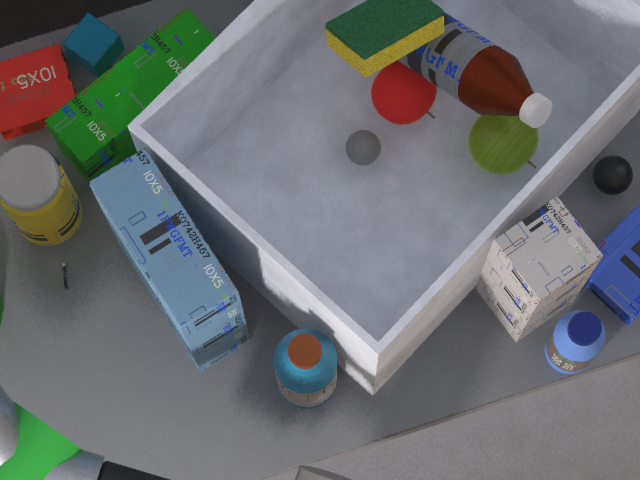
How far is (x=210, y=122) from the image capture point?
1627 millimetres

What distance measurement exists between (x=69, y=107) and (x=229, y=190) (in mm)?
185

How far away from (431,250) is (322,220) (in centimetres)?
11.3

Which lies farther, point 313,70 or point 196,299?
point 313,70

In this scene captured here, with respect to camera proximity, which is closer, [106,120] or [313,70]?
[106,120]

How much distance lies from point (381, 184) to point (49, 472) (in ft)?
1.51

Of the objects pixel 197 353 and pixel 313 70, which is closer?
pixel 197 353

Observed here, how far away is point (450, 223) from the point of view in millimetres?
1666

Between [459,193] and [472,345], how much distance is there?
0.15m

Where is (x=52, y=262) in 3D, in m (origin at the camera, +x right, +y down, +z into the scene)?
(-0.267, 0.022, 1.662)

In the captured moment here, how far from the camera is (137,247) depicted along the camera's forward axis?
4.724 ft

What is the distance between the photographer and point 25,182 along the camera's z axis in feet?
5.05

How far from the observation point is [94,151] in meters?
1.59

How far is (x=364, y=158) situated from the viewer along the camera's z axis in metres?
1.65

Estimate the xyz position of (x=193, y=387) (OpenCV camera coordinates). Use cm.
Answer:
(-12.4, 14.4, 162.9)

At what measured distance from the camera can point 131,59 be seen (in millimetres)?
1613

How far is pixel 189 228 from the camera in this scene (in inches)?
56.84
